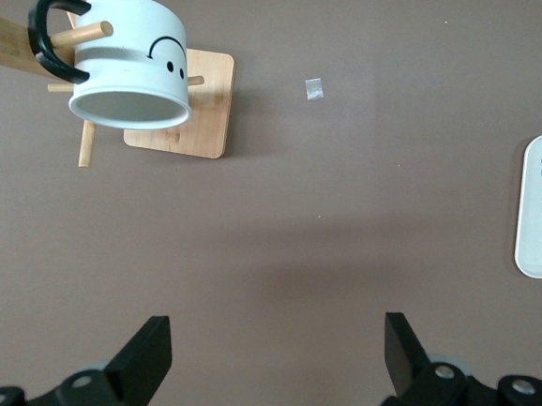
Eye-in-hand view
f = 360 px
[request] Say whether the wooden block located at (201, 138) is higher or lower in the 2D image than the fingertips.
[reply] Higher.
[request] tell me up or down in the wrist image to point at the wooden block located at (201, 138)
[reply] Up.
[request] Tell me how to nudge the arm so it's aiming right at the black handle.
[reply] Left 6.6 inches / up 5.9 inches.
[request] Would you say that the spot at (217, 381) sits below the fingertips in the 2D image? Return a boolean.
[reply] True.
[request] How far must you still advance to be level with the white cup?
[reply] ~4.7 inches.
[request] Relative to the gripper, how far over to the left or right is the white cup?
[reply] Left 4.8 inches.
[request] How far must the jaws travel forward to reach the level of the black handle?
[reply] ~3.6 inches.
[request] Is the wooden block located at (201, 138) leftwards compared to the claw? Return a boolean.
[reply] True
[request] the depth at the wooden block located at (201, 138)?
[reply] ~22.1 inches.
